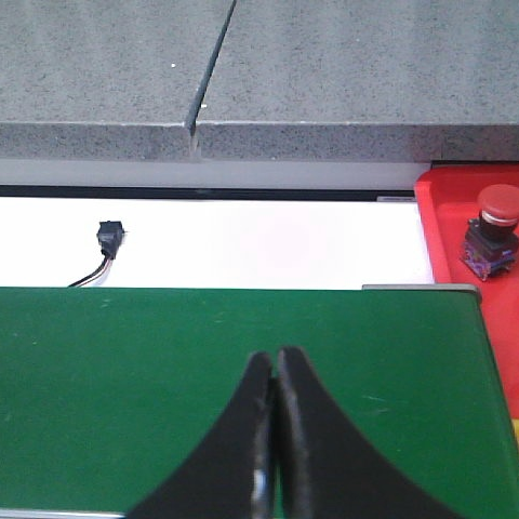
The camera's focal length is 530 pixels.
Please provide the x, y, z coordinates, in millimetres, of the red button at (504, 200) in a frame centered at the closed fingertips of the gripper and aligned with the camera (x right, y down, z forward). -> (172, -67, 287)
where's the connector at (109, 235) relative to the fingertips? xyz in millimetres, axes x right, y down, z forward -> (-151, -43, 372)
